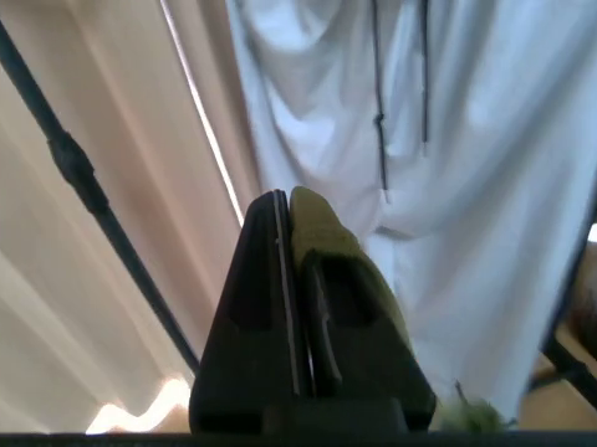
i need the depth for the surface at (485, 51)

11.2 in.

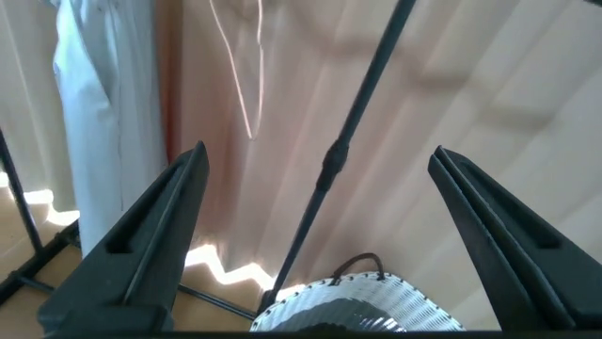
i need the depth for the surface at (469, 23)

18.9 in.

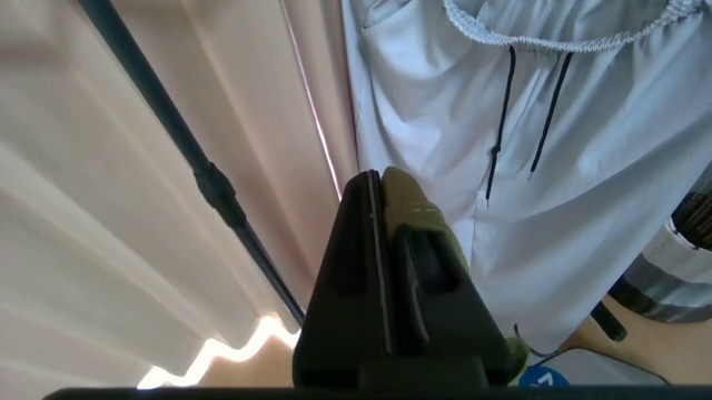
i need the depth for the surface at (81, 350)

29.8 in.

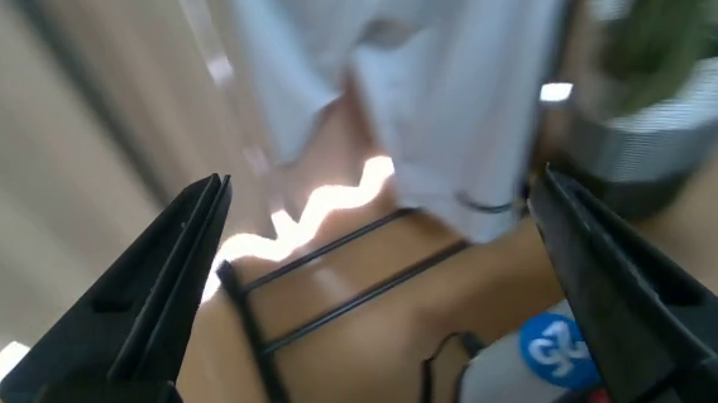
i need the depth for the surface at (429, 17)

16.8 in.

